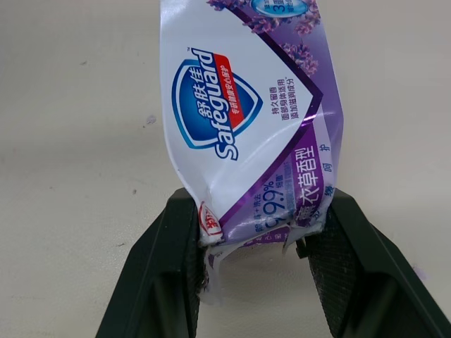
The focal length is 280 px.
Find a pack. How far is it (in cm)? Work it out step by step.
Position in the image: (252, 114)
Opposite edges: (168, 152), (340, 139)
Apparent size = sqrt((340 - 168)^2 + (152 - 139)^2) = 172 px
Physical size: about 5.0 cm
Distance = focal length * physical size / apparent size = 280 * 5.0 / 172 = 8.1 cm
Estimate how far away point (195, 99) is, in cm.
8.7
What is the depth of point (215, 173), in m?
0.078
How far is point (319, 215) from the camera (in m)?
0.074
